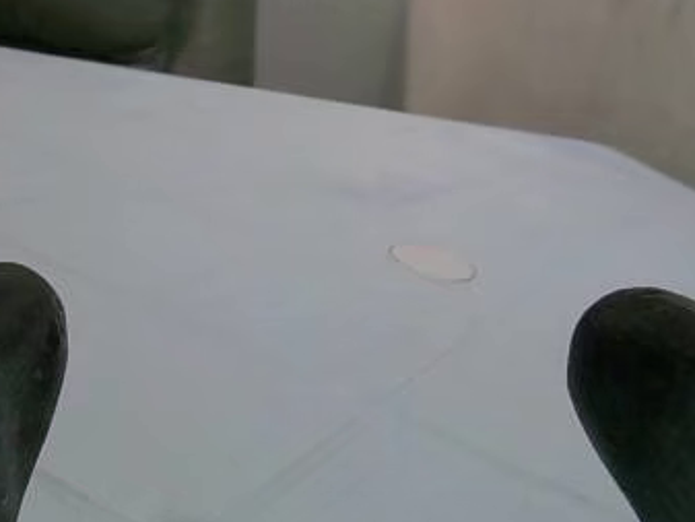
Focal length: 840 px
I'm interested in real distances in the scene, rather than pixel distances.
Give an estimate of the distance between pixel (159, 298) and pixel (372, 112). About 47.2 cm
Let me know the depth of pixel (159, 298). About 35.9 cm
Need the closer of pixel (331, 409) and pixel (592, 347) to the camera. Pixel (592, 347)
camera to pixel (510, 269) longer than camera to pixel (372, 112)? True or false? False
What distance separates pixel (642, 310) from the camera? About 9.5 cm
